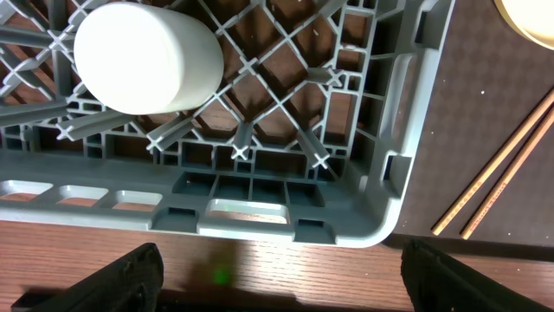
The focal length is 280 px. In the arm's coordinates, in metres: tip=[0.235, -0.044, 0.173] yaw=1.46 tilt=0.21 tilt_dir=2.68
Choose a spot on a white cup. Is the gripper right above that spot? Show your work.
White cup: pixel (149, 55)
Going straight down, the gripper lands at: (265, 145)
Offset right in the image ≈ -0.062 m
Offset up in the image ≈ 0.069 m
Image right, in the arm's axes = (cos(yaw), sin(yaw)) = (cos(1.46), sin(1.46)) = (0.111, 0.994)
Image up, in the arm's axes = (-sin(yaw), cos(yaw)) = (-0.994, 0.111)
Move = offset right × image right + offset up × image up = -0.062 × (0.111, 0.994) + 0.069 × (-0.994, 0.111) = (-0.075, -0.054) m
New position = tip + move = (0.235, -0.044) + (-0.075, -0.054) = (0.160, -0.098) m
Length of the move = √((-0.075)² + (-0.054)²) = 0.092 m
Lined up (within 0.02 m)? 0.092 ≥ 0.02, so no
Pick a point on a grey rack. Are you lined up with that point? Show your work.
Grey rack: pixel (335, 202)
Going straight down, the gripper lands at: (265, 145)
Offset right in the image ≈ 0.059 m
Offset up in the image ≈ -0.041 m
Image right, in the arm's axes = (cos(yaw), sin(yaw)) = (cos(1.46), sin(1.46)) = (0.111, 0.994)
Image up, in the arm's axes = (-sin(yaw), cos(yaw)) = (-0.994, 0.111)
Move = offset right × image right + offset up × image up = 0.059 × (0.111, 0.994) + (-0.041) × (-0.994, 0.111) = (0.047, 0.054) m
New position = tip + move = (0.235, -0.044) + (0.047, 0.054) = (0.282, 0.010) m
Length of the move = √(0.047² + 0.054²) = 0.072 m
Lined up (within 0.02 m)? 0.072 ≥ 0.02, so no
